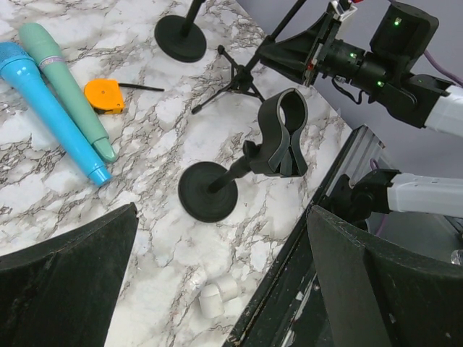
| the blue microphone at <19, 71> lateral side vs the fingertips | left |
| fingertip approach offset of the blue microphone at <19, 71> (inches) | 10.9 |
